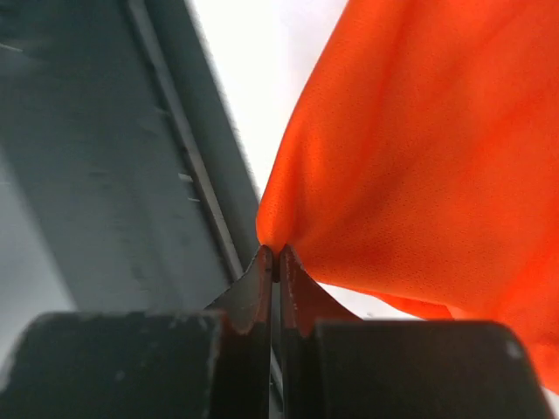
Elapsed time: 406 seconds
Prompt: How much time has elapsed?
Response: 406 seconds

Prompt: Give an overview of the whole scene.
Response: A bright orange cloth spreads over a white surface on the right side of the view, and the tips of a dark gripper meet at its edge. On the left is a blurry dark grey area with a long edge running diagonally beside the white surface.

Prompt: So how far away from us is the orange fabric near (419,157) in this picture?
Response: 162 millimeters.

Prompt: What is the distance between the camera and the point at (326,14)?
Response: 167 millimeters.

Prompt: What is the distance between the camera and the point at (317,266)?
Response: 155 millimeters.

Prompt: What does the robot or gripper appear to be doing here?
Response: It seems to be gripping or handling a piece of orange cloth.

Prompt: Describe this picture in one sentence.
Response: A close-up shows dark gripper fingers at the edge of a bright orange cloth, with a white surface and a dark grey area behind.

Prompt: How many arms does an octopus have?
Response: An octopus has eight arms.

